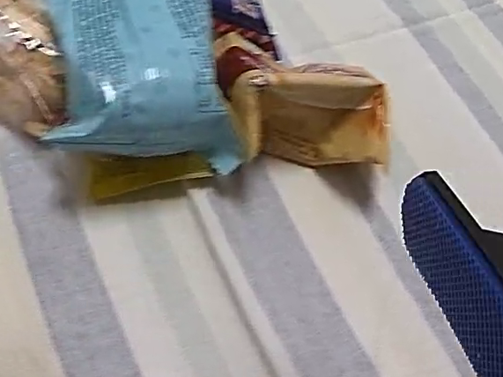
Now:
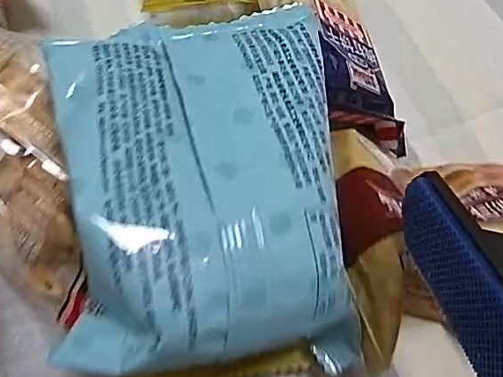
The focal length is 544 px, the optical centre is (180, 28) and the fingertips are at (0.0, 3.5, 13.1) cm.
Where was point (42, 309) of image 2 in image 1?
[38, 145]
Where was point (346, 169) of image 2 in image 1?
[224, 48]
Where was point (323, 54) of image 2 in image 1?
out of view
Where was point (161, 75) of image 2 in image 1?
out of view
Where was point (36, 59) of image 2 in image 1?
out of view
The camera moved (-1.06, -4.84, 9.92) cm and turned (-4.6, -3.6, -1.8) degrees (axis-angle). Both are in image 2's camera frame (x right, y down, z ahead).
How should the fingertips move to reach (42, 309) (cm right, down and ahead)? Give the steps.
In image 1: (38, 145)
Lens distortion: too large to triangulate
Depth ≈ 14.3 cm
Right of the camera ≈ -4.1 cm
Down from the camera ≈ 8.4 cm
From the fingertips = (right, down, depth) - fingertips = (-4.1, 8.4, 14.3) - (0.0, 3.5, 13.1) = (-4.1, 4.9, 1.2) cm
Would the fingertips close on that exact spot? no
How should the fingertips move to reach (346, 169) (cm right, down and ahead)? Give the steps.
In image 1: (224, 48)
Lens distortion: large, but it has little effect on this depth
Without the rotation = (224, 48) rotated by (4.6, 3.6, 1.8) degrees = (259, 6)
Shift in y = 6 - 169 = -163 px
Pixels from centre = 6 - 28 = -22 px
Depth = (focal length × move down - pixels from centre × move ahead) / shift = (544 × (-4.84) - (-22) × 9.92) / (-163) = (-2632.96 - (-218.24)) / (-163) = -2414.72 / (-163) = 14.8 cm
Right of the camera ≈ 4.8 cm
Down from the camera ≈ 4.1 cm
From the fingertips = (right, down, depth) - fingertips = (4.8, 4.1, 14.8) - (0.0, 3.5, 13.1) = (4.8, 0.6, 1.7) cm
Would the fingertips close on that exact spot? maybe
